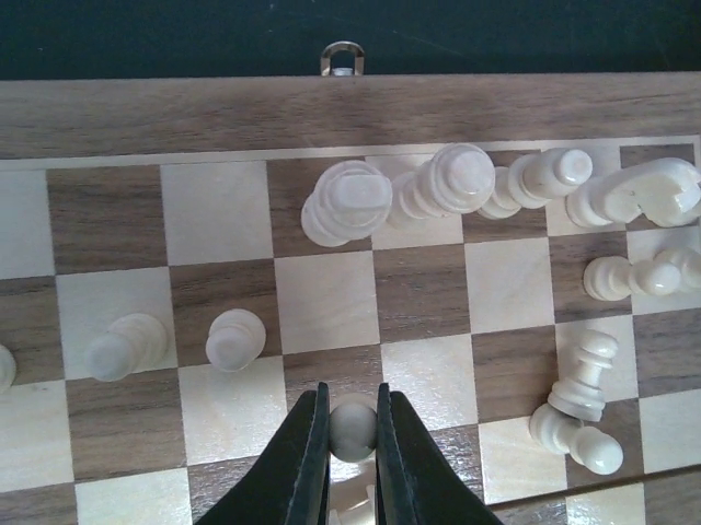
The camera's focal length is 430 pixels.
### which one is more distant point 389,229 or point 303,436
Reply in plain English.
Point 389,229 is the farther one.

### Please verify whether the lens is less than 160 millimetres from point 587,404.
yes

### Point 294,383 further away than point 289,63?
no

